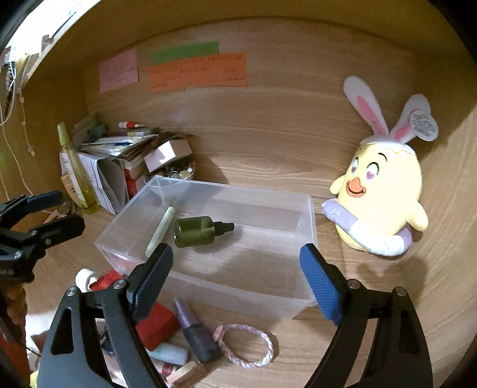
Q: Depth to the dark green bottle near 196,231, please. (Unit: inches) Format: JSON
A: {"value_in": 9.8}
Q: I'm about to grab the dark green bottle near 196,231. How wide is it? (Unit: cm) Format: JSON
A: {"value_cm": 4.0}
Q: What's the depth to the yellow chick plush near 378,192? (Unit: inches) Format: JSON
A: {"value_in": 7.3}
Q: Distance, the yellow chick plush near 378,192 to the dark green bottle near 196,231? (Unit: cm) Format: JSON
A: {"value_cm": 25.4}
